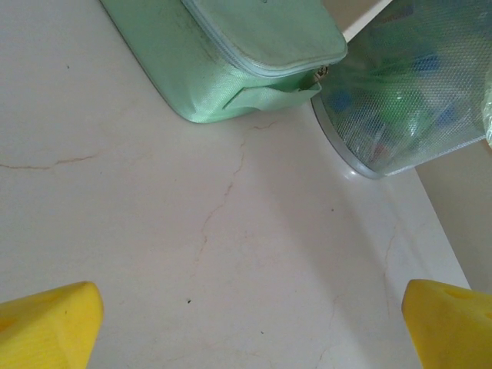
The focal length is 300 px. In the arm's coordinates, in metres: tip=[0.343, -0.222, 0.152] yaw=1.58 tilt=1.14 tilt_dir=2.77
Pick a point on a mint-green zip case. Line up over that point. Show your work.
Mint-green zip case: at (223, 59)
Going straight down, the gripper lands at: (114, 334)
Offset right in the image ≈ 0.016 m
Offset up in the image ≈ 0.188 m
Image right, in the arm's axes = (cos(yaw), sin(yaw)) = (cos(1.58), sin(1.58)) = (-0.009, 1.000)
Image up, in the arm's axes = (-sin(yaw), cos(yaw)) = (-1.000, -0.009)
Move = offset right × image right + offset up × image up = 0.016 × (-0.009, 1.000) + 0.188 × (-1.000, -0.009) = (-0.188, 0.014) m
New position = tip + move = (0.343, -0.222) + (-0.188, 0.014) = (0.155, -0.208) m
Length of the move = √((-0.188)² + 0.014²) = 0.189 m
Lined up to begin with (within 0.02 m)? 0.189 ≥ 0.02, so no
